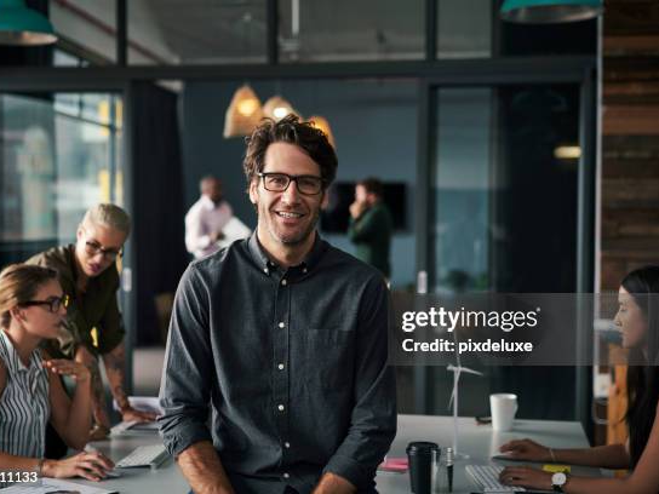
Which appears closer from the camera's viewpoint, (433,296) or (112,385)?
(112,385)

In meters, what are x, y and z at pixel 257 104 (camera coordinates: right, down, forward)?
(-0.58, -1.15, 7.40)

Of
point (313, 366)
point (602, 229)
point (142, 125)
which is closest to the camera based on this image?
point (313, 366)

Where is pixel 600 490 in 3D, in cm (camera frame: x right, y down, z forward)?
(71, 64, 239)

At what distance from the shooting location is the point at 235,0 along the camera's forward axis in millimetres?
5550

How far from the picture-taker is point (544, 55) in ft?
16.6

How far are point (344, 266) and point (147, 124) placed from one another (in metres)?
7.55

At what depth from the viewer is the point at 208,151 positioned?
33.9 ft

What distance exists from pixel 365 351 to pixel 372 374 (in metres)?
0.06

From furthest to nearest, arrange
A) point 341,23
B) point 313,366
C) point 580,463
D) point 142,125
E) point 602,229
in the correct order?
point 142,125
point 341,23
point 602,229
point 580,463
point 313,366

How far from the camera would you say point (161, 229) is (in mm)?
9531

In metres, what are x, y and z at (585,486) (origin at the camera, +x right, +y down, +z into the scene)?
(0.67, 0.63, 2.41)

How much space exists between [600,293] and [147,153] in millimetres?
5686

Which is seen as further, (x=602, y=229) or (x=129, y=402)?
(x=602, y=229)

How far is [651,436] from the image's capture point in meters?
2.43

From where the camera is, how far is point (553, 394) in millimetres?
5199

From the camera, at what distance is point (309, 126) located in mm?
2101

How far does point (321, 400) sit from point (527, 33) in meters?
3.57

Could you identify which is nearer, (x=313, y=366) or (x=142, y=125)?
(x=313, y=366)

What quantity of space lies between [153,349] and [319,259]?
22.9 feet

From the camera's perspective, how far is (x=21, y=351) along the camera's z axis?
105 inches

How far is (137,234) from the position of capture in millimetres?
5677

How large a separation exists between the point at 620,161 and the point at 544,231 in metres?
0.62
